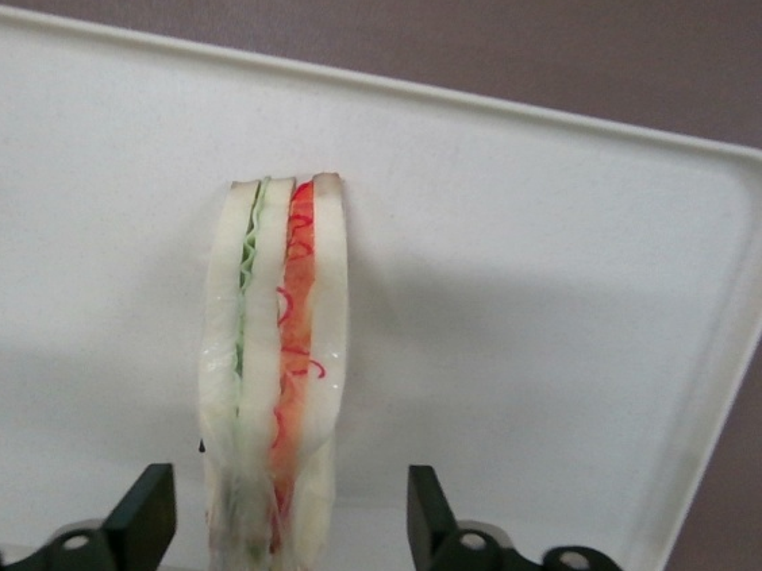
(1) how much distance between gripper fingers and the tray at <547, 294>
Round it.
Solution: Roughly 6 inches.
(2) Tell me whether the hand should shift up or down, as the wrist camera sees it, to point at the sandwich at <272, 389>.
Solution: Up.
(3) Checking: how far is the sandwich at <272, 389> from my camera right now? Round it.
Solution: Roughly 7 inches.
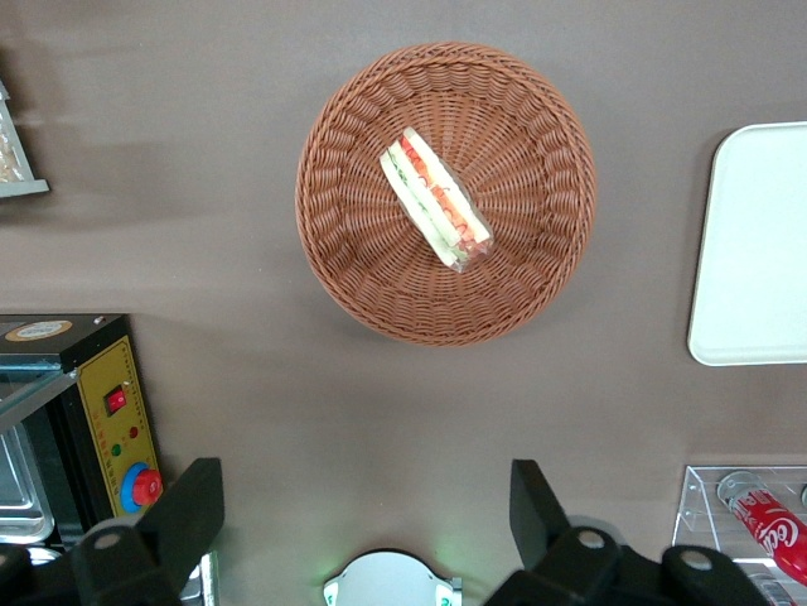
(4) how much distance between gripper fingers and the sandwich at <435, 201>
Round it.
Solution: Roughly 12 inches.
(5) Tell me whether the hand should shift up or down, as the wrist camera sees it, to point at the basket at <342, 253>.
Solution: Up.
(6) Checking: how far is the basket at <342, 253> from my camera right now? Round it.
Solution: Roughly 21 inches.
